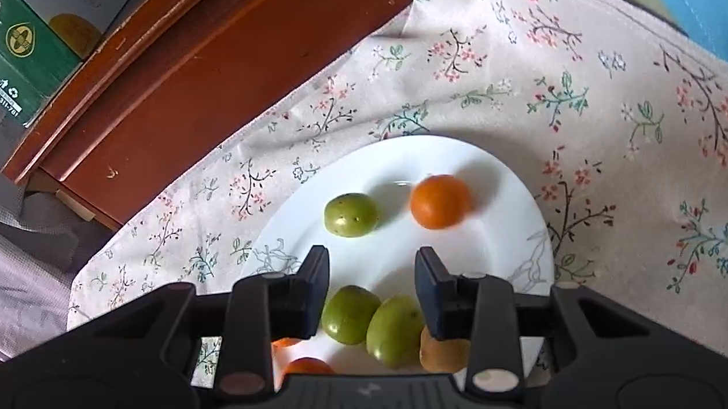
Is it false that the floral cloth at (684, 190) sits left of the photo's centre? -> yes
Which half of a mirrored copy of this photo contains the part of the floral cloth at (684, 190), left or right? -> left
